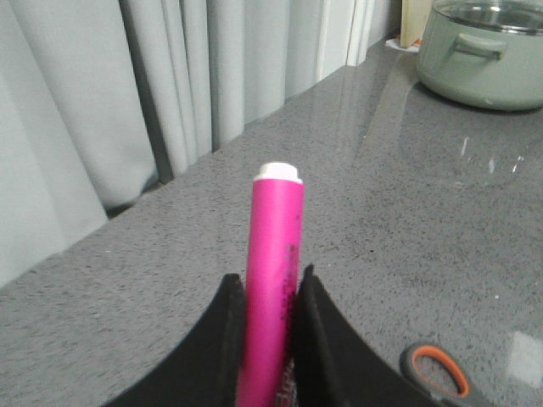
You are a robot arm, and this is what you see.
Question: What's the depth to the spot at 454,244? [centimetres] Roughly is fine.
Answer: about 44 cm

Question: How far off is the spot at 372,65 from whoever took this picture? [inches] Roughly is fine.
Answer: about 34 in

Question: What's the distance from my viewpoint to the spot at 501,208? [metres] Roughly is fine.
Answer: about 0.49 m

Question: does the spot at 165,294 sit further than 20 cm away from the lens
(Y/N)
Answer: Y

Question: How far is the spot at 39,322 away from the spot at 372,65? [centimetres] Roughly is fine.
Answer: about 75 cm

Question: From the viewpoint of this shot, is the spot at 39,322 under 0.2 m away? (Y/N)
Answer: N

